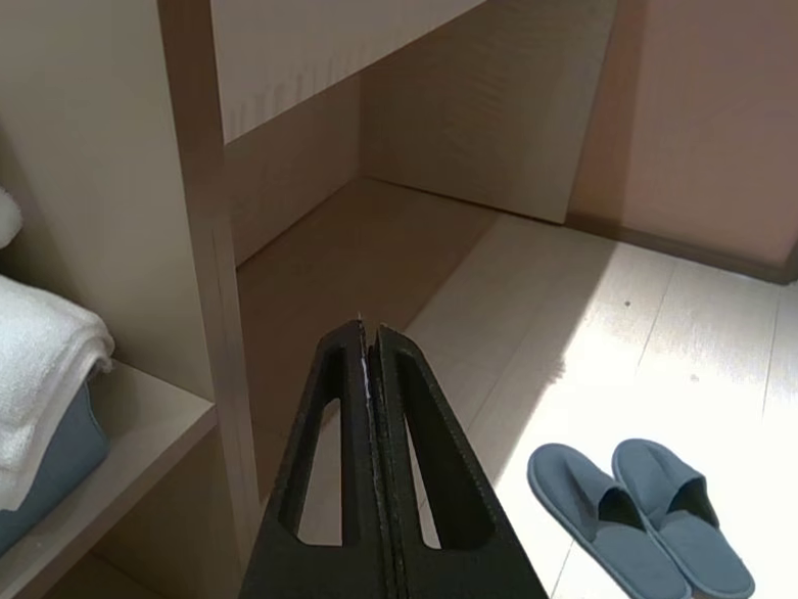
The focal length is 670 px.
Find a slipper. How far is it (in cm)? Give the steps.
Position in the image: (580, 494)
Endpoints: (586, 550), (634, 504)
Apparent size = sqrt((634 - 586)^2 + (550 - 504)^2) = 66 px
Actual size ≈ 8.9 cm
Distance from the camera = focal length * actual size / apparent size = 670 * 8.9 / 66 = 90.3 cm
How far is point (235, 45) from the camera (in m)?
0.355
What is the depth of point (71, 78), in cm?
35.5
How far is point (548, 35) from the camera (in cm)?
129.7
